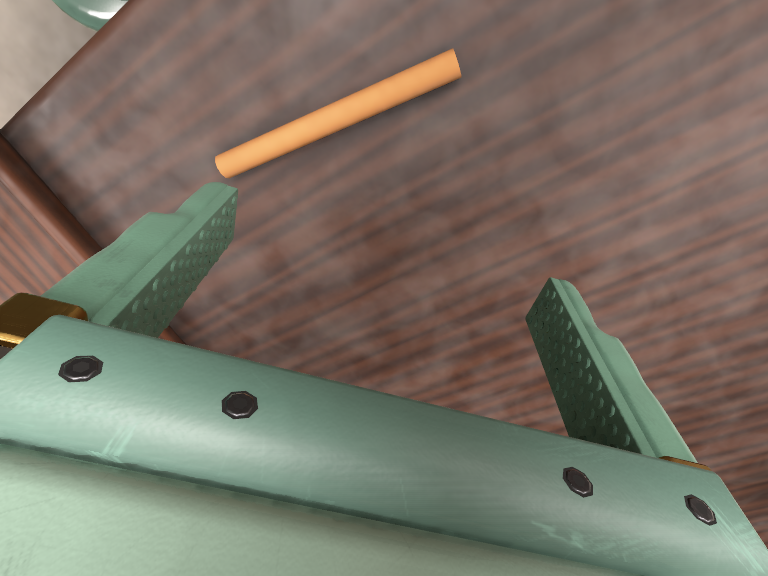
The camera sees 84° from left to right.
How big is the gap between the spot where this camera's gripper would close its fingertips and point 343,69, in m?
0.23

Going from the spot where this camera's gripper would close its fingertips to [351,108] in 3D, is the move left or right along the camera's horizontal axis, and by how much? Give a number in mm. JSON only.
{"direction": "left", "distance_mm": 27}

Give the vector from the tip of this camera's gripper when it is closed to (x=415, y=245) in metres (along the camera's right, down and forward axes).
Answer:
(0.026, -0.028, 0.239)

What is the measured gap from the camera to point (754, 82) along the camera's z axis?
30.8 centimetres

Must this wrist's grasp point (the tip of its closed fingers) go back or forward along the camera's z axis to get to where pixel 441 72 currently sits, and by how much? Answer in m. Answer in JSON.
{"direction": "forward", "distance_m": 0.146}

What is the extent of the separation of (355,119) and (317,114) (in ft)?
0.09

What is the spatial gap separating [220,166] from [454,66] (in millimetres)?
194

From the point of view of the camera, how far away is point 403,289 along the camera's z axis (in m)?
0.42

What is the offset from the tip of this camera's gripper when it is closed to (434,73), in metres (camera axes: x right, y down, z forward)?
(0.032, -0.139, 0.146)

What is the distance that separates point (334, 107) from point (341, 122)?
0.037 ft

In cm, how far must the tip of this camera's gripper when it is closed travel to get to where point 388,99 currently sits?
20.1

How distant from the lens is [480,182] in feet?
1.17

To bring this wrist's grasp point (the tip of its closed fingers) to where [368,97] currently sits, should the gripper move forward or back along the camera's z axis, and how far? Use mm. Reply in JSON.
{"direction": "forward", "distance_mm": 158}

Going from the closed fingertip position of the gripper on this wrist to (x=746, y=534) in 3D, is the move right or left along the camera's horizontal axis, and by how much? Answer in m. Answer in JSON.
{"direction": "right", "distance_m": 0.052}

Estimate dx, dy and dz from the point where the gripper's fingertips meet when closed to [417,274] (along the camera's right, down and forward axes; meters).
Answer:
(0.029, -0.002, 0.255)

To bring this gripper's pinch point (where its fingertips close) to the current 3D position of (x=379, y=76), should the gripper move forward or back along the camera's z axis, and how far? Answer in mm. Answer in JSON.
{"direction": "forward", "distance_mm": 167}

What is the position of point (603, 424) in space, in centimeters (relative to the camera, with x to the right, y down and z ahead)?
(5.4, 3.4, 10.6)

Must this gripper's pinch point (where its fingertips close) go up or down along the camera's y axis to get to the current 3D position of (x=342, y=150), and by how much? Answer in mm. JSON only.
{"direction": "up", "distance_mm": 102}

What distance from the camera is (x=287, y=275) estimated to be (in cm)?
41.6

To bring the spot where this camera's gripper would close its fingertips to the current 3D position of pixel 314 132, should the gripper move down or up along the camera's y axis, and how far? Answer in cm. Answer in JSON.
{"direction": "up", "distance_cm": 10.7}
